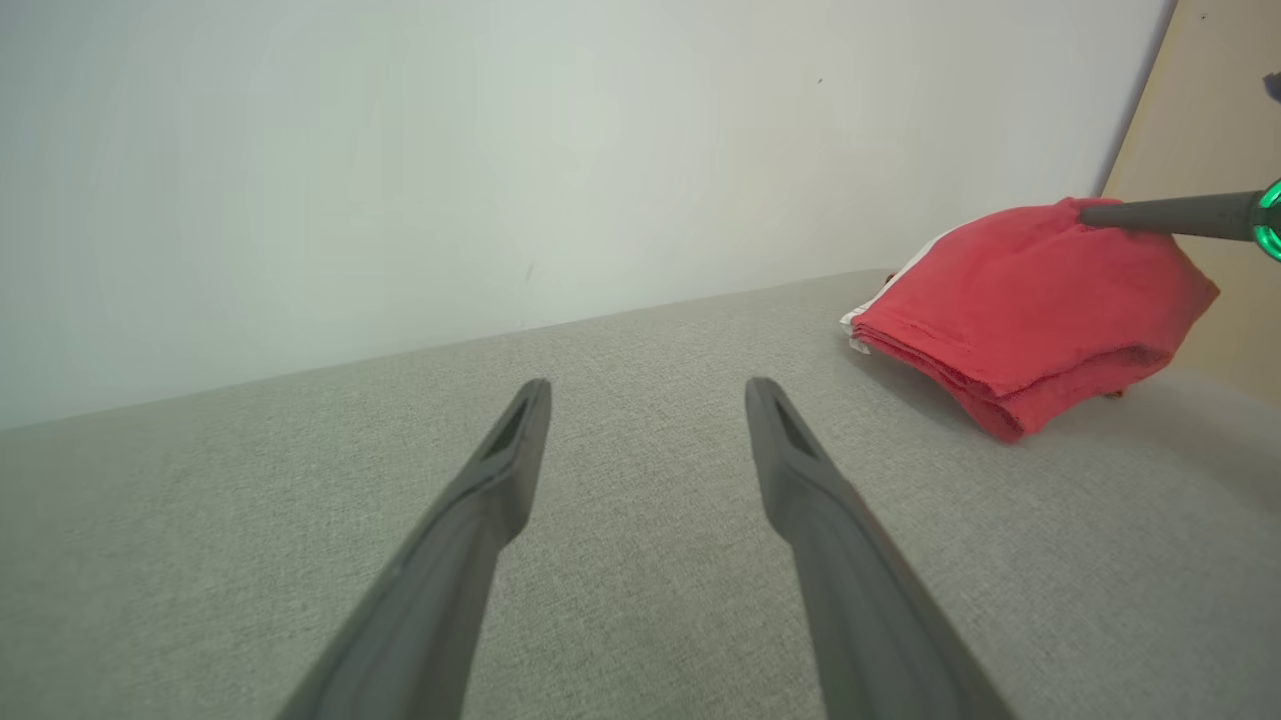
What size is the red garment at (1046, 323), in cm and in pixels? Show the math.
Physical size: about 14.2 cm
Edges: (957, 229), (1110, 391)
Apparent size = sqrt((1110 - 957)^2 + (391 - 229)^2) = 223 px
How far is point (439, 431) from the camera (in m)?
0.258
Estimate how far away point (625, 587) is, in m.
0.184
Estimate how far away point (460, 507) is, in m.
0.074
